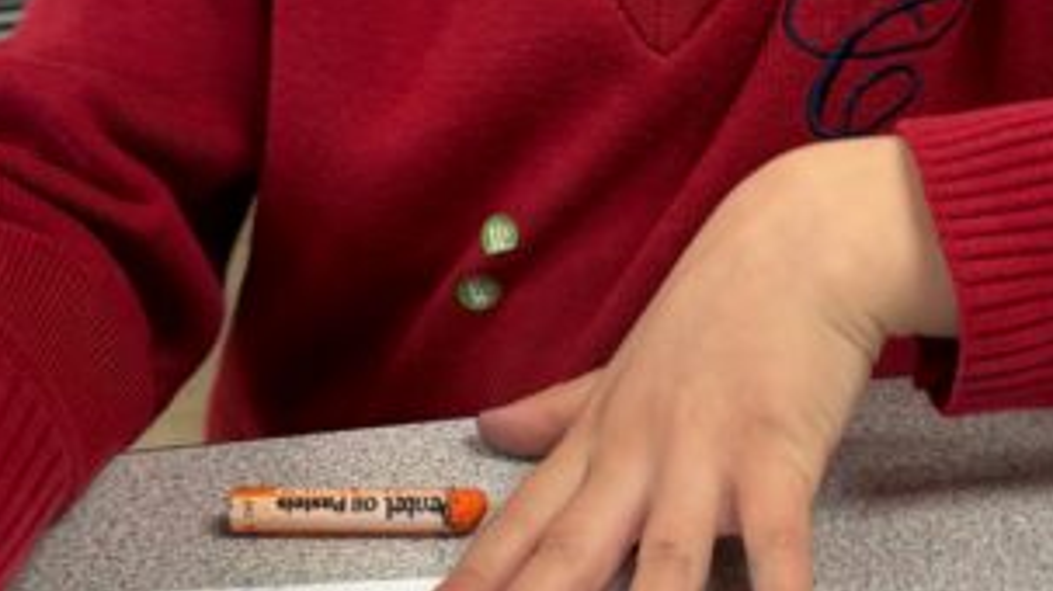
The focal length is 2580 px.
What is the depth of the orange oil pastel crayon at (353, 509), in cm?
59.2
